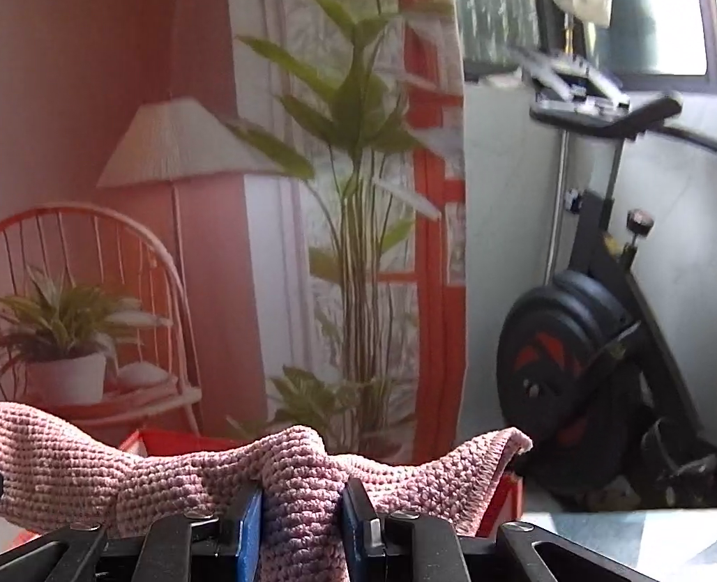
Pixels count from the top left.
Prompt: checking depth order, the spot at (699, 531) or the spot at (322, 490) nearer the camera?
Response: spot at (322, 490)

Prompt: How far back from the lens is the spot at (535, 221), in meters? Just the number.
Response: 1.356

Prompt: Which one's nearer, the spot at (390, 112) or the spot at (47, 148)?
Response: spot at (47, 148)

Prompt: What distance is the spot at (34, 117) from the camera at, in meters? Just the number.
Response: 0.646

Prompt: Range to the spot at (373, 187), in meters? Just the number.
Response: 0.854

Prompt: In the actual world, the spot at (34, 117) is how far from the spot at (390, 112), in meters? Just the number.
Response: 0.561

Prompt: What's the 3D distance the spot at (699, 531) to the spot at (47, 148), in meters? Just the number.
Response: 0.971

